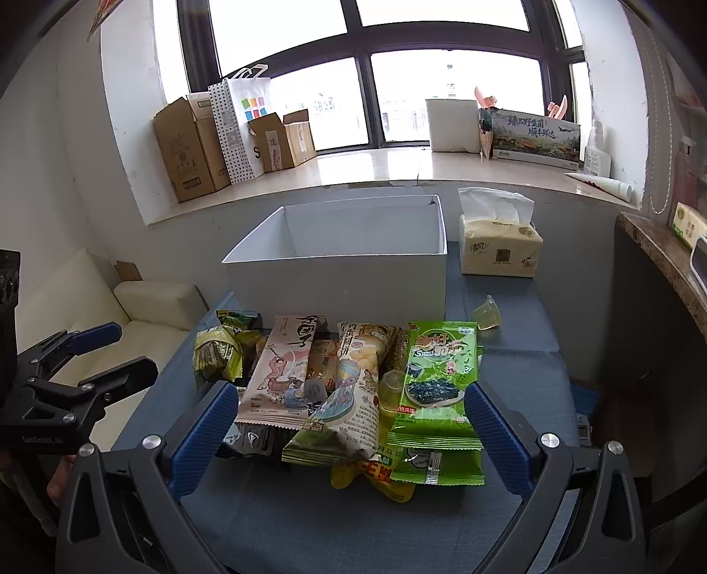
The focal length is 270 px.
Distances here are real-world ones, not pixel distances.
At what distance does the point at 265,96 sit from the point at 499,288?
1.07 meters

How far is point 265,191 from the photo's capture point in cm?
60.3

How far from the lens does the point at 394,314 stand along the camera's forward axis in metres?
0.33

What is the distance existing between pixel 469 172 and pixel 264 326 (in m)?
0.51

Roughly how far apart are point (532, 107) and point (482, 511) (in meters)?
1.19

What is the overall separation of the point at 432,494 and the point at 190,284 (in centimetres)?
96.7

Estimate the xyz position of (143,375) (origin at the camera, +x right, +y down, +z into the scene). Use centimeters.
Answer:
(-12.2, 4.2, 12.4)

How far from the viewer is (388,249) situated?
19.13 inches

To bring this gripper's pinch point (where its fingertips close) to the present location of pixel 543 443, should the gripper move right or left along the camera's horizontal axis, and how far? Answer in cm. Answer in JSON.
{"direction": "right", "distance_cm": 5.8}

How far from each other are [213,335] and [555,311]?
0.73m

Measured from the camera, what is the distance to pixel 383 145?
920 millimetres

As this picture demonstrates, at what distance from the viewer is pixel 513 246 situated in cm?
36.4

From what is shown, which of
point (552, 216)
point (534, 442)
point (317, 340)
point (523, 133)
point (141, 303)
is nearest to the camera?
point (534, 442)

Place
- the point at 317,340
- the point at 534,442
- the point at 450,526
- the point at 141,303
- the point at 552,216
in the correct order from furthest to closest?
the point at 141,303
the point at 552,216
the point at 317,340
the point at 450,526
the point at 534,442

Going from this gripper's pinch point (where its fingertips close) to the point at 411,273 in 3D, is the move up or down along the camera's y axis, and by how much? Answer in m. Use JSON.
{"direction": "up", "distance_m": 0.071}

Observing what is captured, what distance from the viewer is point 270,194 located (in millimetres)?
576

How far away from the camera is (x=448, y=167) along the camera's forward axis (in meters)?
0.54

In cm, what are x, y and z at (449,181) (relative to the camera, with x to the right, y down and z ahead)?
(19.2, -23.6, 45.4)

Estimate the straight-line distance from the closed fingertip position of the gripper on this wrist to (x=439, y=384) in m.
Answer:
0.13

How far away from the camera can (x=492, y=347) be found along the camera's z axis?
30.2 cm

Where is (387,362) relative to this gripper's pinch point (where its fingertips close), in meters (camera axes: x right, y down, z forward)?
(0.042, 0.027, 0.167)

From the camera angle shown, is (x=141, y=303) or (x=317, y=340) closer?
(x=317, y=340)

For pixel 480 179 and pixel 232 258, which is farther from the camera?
pixel 480 179

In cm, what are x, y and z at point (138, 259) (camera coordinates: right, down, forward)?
(-89.7, -19.5, 89.4)

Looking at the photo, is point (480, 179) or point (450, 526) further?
point (480, 179)

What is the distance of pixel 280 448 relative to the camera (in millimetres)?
222

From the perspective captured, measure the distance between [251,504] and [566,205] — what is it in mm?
692
